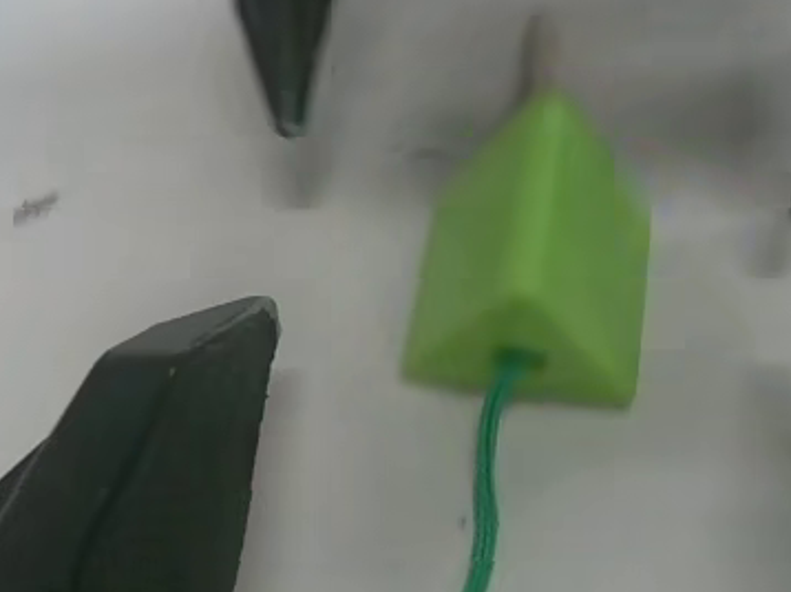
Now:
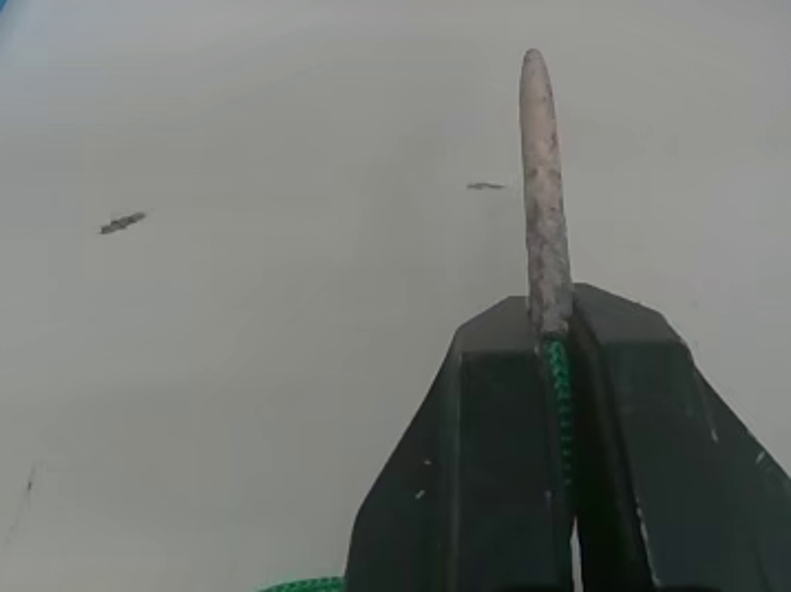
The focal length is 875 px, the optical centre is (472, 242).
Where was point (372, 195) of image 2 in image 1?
[302, 173]
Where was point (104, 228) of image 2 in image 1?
[16, 213]
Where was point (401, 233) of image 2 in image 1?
[333, 215]
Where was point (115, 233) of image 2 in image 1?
[27, 220]
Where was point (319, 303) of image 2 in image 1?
[245, 295]
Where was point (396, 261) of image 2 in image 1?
[328, 247]
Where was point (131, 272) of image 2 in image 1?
[43, 265]
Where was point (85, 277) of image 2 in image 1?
out of view
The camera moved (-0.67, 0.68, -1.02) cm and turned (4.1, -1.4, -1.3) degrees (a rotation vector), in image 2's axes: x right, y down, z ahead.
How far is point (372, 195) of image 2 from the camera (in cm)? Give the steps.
Match in image 1: (302, 173)
Lens distortion: small
With the camera's turn undone = (302, 173) rotated by (-4.1, 1.4, 1.3) degrees = (325, 232)
Disparity in x = 325 − 372 = -47 px
Pixels from centre = 325 − 472 = -147 px
Depth = (focal length × move right − pixels from centre × move ahead) ÷ disparity = (875 × (-0.67) − (-147) × (-1.02)) ÷ (-47) = (-586.25 − 149.94) ÷ (-47) = -736.19 ÷ (-47) = 15.7 cm
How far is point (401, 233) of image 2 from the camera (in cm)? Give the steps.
Match in image 1: (333, 215)
Lens distortion: small
With the camera's turn undone = (333, 215) rotated by (-4.1, 1.4, 1.3) degrees = (355, 275)
Disparity in x = 355 − 401 = -46 px
Pixels from centre = 355 − 472 = -117 px
Depth = (focal length × move right − pixels from centre × move ahead) ÷ disparity = (875 × (-0.67) − (-117) × (-1.02)) ÷ (-46) = (-586.25 − 119.34) ÷ (-46) = -705.59 ÷ (-46) = 15.3 cm
